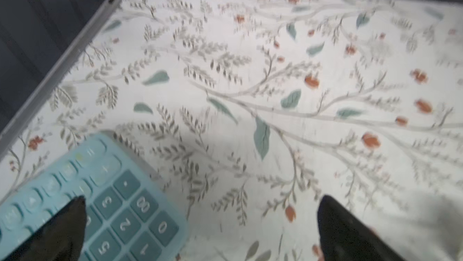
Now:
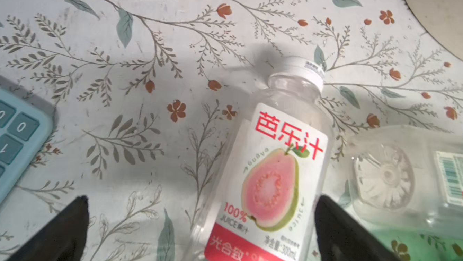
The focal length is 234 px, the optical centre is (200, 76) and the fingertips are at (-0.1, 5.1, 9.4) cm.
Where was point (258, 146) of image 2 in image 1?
out of view
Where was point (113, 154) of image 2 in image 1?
out of view
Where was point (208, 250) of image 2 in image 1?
out of view
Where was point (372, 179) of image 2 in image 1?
out of view
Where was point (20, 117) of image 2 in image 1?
[162, 215]
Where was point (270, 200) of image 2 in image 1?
out of view
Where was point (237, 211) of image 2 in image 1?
out of view
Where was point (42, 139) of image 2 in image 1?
[179, 249]
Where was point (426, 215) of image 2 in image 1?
out of view
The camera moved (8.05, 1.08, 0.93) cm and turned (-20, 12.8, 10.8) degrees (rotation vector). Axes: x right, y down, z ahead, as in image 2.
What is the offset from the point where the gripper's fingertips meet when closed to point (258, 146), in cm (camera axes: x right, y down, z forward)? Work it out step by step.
Match in image 1: out of view, so can't triangulate
Depth by eye ≈ 15.0 cm
Right of the camera ≈ 3.7 cm
Down from the camera ≈ 4.2 cm
Offset = (right, down, depth) - fingertips = (3.7, 4.2, 15.0) - (-0.1, 5.1, 9.4) = (3.8, -0.9, 5.6) cm
Between the fingers? no
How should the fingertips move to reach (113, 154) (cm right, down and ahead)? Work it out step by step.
Match in image 1: out of view, so can't triangulate
Depth by eye ≈ 18.6 cm
Right of the camera ≈ -7.0 cm
Down from the camera ≈ 5.8 cm
Offset = (right, down, depth) - fingertips = (-7.0, 5.8, 18.6) - (-0.1, 5.1, 9.4) = (-6.9, 0.7, 9.2) cm
Between the fingers? no
